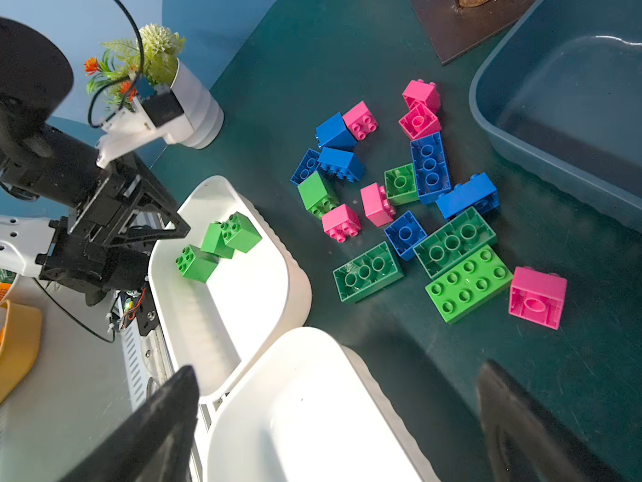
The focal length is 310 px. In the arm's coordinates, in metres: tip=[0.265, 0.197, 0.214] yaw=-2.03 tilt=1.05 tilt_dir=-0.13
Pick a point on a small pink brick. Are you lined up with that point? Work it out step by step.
Small pink brick: at (342, 226)
Spot straight below the gripper: (451, 379)
Offset right in the image ≈ -0.083 m
Offset up in the image ≈ 0.136 m
Image right, in the arm's axes = (cos(yaw), sin(yaw)) = (cos(-2.03), sin(-2.03)) = (-0.443, -0.896)
Image up, in the arm's axes = (-sin(yaw), cos(yaw)) = (0.896, -0.443)
Move = offset right × image right + offset up × image up = -0.083 × (-0.443, -0.896) + 0.136 × (0.896, -0.443) = (0.159, 0.014) m
New position = tip + move = (0.265, 0.197) + (0.159, 0.014) = (0.424, 0.211) m
Distance to move = √(0.159² + 0.014²) = 0.160 m
Lined up (within 0.02 m)? 0.160 ≥ 0.02, so no
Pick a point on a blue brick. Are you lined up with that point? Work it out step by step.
Blue brick: at (427, 153)
Spot straight below the gripper: (451, 379)
Offset right in the image ≈ 0.016 m, ignoring height (the point only appears left of the landing spot because of the viewpoint)
Offset up in the image ≈ 0.196 m
Image right, in the arm's axes = (cos(yaw), sin(yaw)) = (cos(-2.03), sin(-2.03)) = (-0.443, -0.896)
Image up, in the arm's axes = (-sin(yaw), cos(yaw)) = (0.896, -0.443)
Move = offset right × image right + offset up × image up = 0.016 × (-0.443, -0.896) + 0.196 × (0.896, -0.443) = (0.169, -0.101) m
New position = tip + move = (0.265, 0.197) + (0.169, -0.101) = (0.434, 0.096) m
Distance to move = √(0.169² + (-0.101)²) = 0.197 m
Lined up (within 0.02 m)? 0.197 ≥ 0.02, so no
